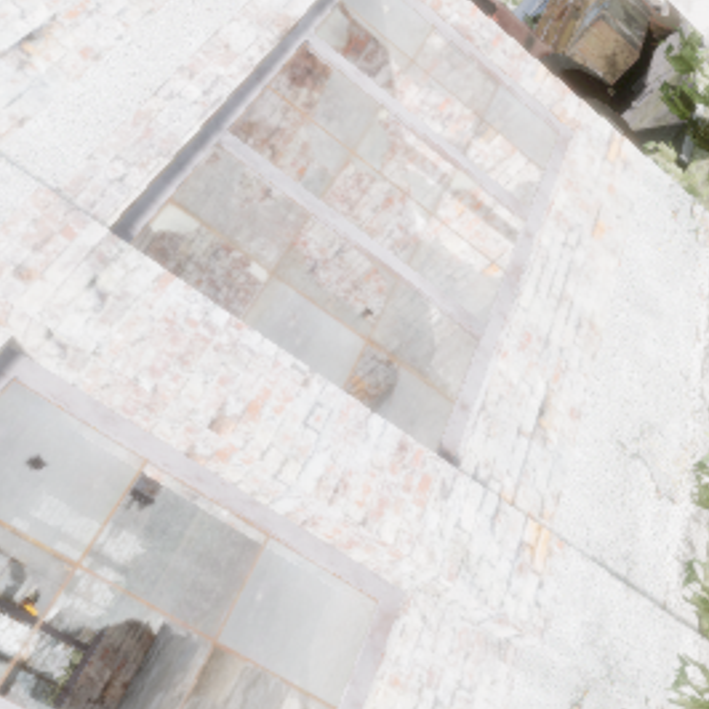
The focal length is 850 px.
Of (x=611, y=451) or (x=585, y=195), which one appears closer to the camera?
(x=611, y=451)

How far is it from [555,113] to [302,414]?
4.24 meters

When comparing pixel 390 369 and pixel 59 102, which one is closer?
pixel 59 102

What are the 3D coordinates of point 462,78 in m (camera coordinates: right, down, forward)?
(0.95, -2.32, 7.23)

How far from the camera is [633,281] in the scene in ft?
21.0

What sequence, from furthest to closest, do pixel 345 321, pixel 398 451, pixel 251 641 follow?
pixel 345 321, pixel 251 641, pixel 398 451

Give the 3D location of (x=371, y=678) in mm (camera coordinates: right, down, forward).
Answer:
(100, 1548, 4024)

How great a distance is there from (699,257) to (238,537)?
8.29 metres

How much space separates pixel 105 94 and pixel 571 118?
3.96 metres

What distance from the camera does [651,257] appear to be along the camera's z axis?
21.9 feet

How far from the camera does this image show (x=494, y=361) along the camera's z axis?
17.4 feet

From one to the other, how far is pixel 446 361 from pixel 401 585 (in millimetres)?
4867

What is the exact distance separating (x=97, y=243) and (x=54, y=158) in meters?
0.64

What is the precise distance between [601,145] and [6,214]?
491cm

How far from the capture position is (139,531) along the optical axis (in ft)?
114

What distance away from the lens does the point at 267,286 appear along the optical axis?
393 inches

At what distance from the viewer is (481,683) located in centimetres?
415

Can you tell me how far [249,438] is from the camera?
3.95 meters

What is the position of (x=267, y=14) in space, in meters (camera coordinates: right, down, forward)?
(-0.52, -2.19, 5.70)

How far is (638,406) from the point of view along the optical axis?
5.74 metres

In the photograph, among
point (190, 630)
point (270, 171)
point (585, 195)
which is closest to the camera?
point (270, 171)

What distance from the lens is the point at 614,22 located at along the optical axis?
39.2 feet

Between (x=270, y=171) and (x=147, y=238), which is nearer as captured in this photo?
(x=270, y=171)
